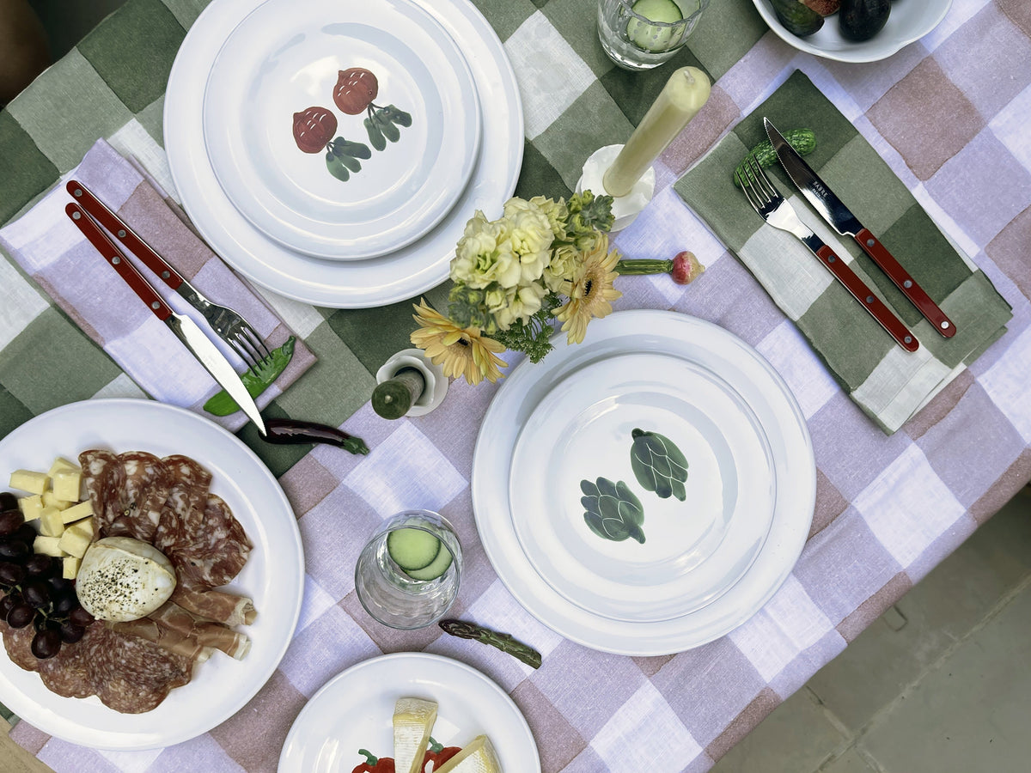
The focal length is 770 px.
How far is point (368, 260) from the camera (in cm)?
61.8
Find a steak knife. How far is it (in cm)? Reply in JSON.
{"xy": [170, 318], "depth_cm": 63.9}
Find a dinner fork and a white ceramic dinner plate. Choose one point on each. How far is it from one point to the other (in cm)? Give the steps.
Dinner fork: at (179, 283), depth ≈ 63.7 cm
White ceramic dinner plate: at (718, 496), depth ≈ 62.2 cm
Gap across the image ≈ 47.4 cm
Depth gap = 63.7 - 62.2 = 1.5 cm
Distance = sqrt(gap across the image^2 + depth gap^2) = sqrt(47.4^2 + 1.5^2) = 47.4 cm
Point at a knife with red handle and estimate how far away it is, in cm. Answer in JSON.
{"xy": [854, 228], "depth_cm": 65.3}
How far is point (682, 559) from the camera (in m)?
0.628
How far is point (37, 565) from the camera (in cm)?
62.0
